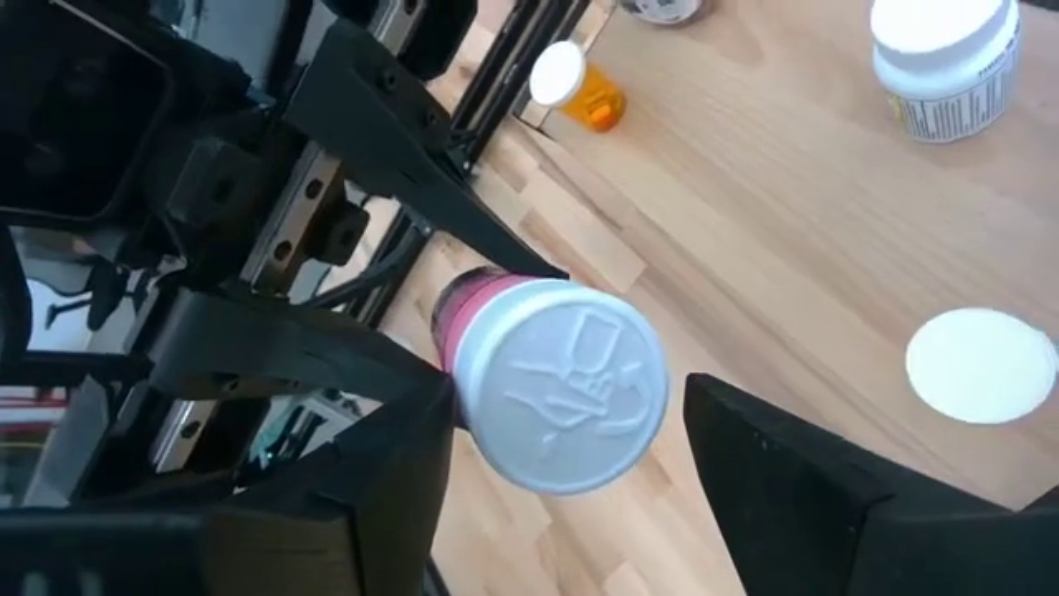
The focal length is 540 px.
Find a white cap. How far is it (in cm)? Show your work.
Location: (980, 358)
Edge pixels: (962, 419), (998, 312)
Size in the image = √((998 − 962)² + (419 − 312)²) = 113 px
Real size ≈ 4.4 cm
Depth = focal length × real size ÷ size in the image = 540 × 4.4 ÷ 113 = 21.0 cm
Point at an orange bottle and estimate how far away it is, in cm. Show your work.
Location: (571, 88)
Edge pixels: (539, 56), (609, 126)
Size in the image = √((609 − 539)² + (126 − 56)²) = 99 px
Real size ≈ 7.4 cm
Depth = focal length × real size ÷ size in the image = 540 × 7.4 ÷ 99 = 40.4 cm
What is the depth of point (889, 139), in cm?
29.4
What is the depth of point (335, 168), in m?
0.157
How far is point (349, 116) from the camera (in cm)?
12.9
